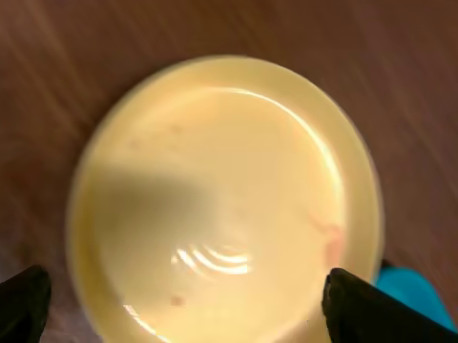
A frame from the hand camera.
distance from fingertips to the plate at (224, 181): 4.2 in.
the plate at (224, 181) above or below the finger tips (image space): Above.
